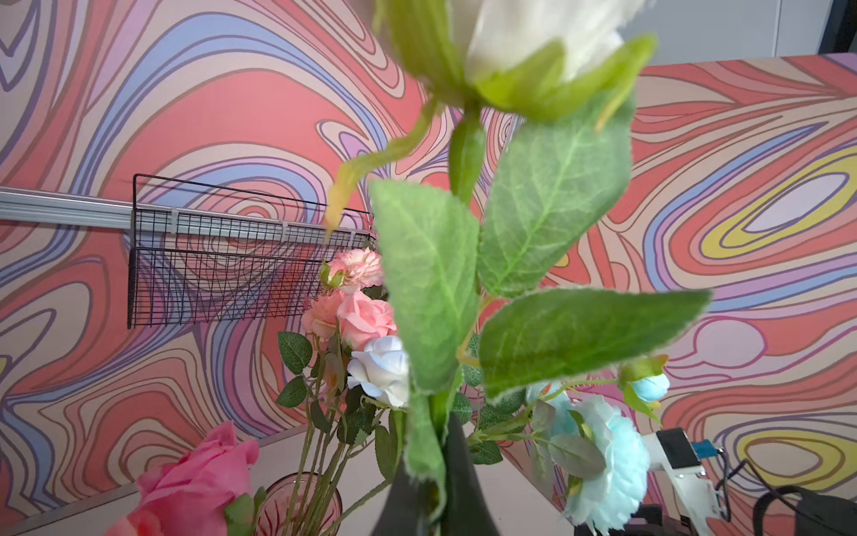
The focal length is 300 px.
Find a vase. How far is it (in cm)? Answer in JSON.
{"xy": [284, 488], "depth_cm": 36.8}
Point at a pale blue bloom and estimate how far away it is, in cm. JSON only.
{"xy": [605, 503], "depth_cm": 17.7}
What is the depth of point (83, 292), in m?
0.429
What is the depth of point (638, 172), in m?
0.650
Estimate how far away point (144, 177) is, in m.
0.432
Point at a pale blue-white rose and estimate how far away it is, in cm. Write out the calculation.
Position in the image: (379, 367)
Edges: (377, 398), (379, 338)
Size in the image = √((379 - 377)² + (398 - 338)²) = 60 px
True size ≈ 4.7 cm
Depth = focal length × true size / size in the image = 300 × 4.7 / 60 = 23.5 cm
